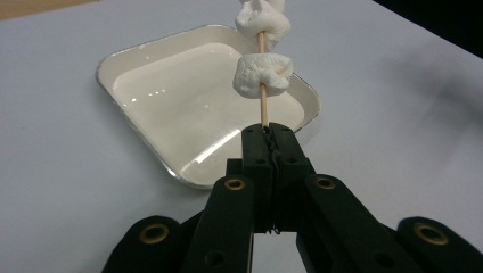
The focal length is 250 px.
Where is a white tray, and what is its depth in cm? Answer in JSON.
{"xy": [165, 79], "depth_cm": 22.8}
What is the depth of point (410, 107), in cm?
27.6
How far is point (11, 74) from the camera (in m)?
0.201
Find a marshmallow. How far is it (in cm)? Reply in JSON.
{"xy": [265, 68], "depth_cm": 9.7}
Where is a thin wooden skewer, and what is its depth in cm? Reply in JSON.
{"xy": [260, 34], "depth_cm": 11.6}
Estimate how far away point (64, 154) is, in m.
0.170
